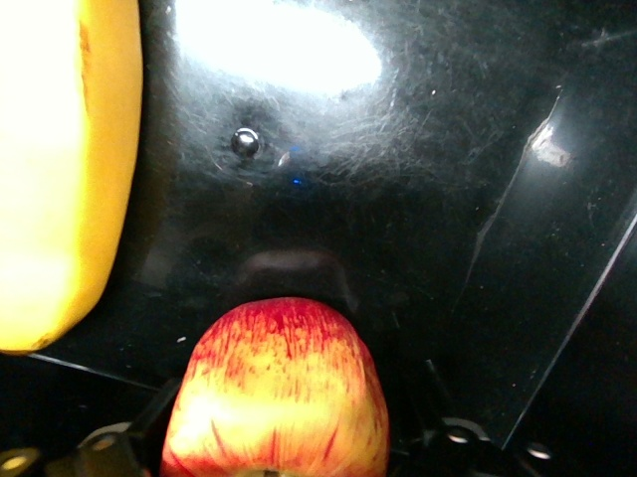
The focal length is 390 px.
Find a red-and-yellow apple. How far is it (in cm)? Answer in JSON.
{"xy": [276, 394], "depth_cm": 10.0}
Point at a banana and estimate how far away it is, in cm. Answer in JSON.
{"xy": [60, 169], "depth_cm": 10.3}
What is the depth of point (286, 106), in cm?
13.3
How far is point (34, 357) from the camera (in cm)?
16.1
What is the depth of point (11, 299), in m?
0.114
